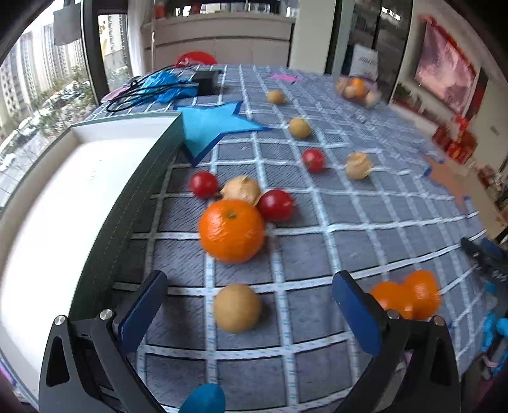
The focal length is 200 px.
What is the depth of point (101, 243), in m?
0.09
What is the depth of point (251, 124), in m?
0.22
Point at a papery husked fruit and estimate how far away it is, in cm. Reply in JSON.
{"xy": [242, 189], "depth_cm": 12.8}
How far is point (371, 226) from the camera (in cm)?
14.1
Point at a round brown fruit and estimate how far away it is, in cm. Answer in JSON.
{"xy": [237, 307], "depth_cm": 8.6}
